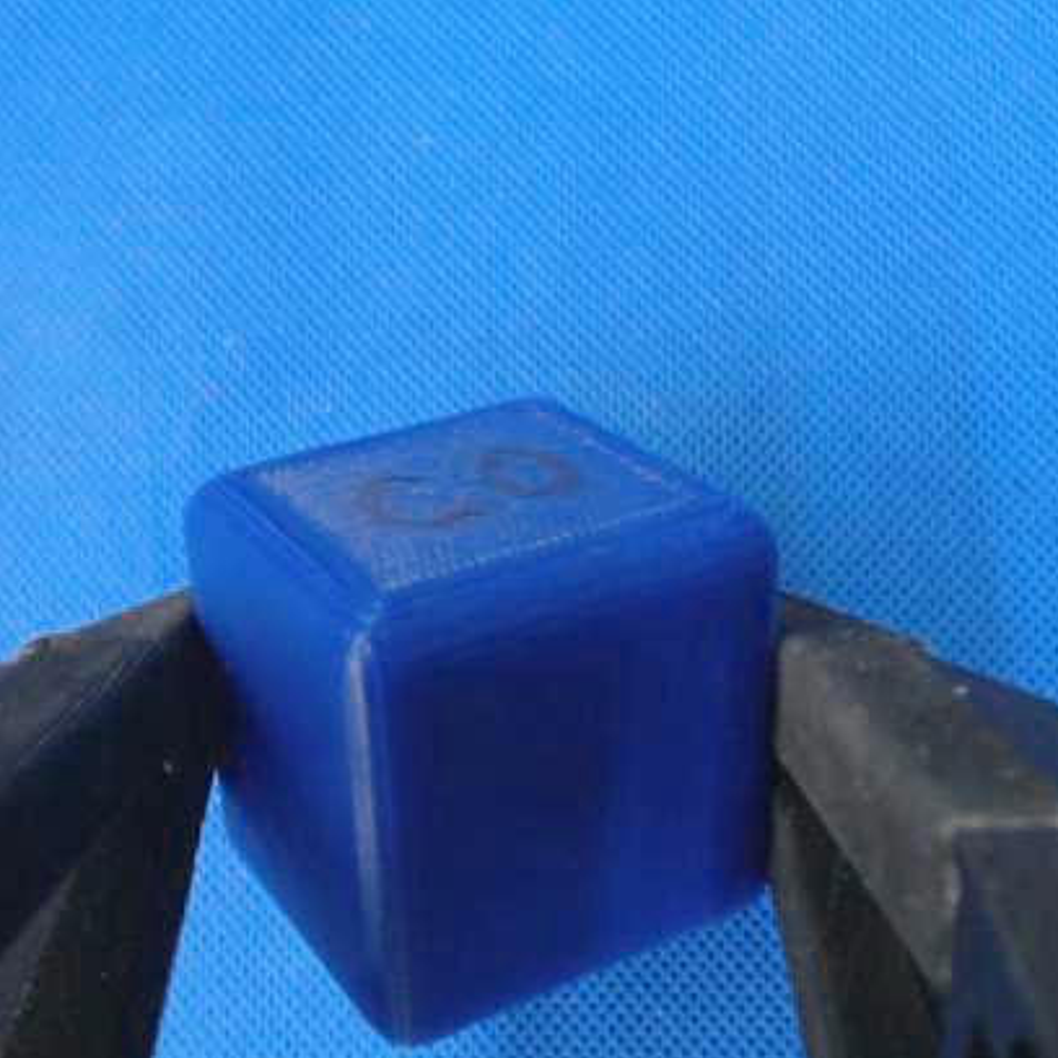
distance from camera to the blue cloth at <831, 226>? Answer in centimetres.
~19.7 cm.

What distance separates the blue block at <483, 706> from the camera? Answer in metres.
~0.118 m.

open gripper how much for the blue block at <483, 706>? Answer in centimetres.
~4.9 cm.

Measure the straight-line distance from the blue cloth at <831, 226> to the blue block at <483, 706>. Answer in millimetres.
~101 mm.

